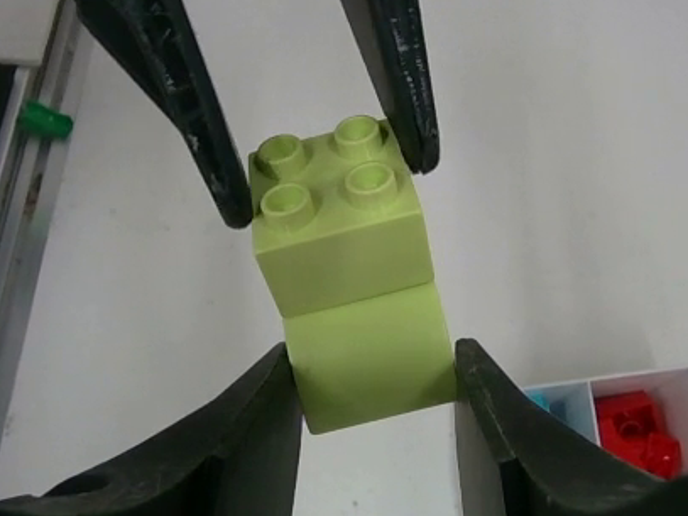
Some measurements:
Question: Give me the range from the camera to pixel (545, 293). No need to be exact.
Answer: 47 centimeters

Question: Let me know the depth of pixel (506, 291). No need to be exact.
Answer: 47 centimeters

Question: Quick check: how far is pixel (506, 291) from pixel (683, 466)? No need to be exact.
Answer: 17 centimeters

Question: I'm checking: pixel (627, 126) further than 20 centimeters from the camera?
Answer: yes

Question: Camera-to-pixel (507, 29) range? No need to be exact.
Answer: 58 centimeters

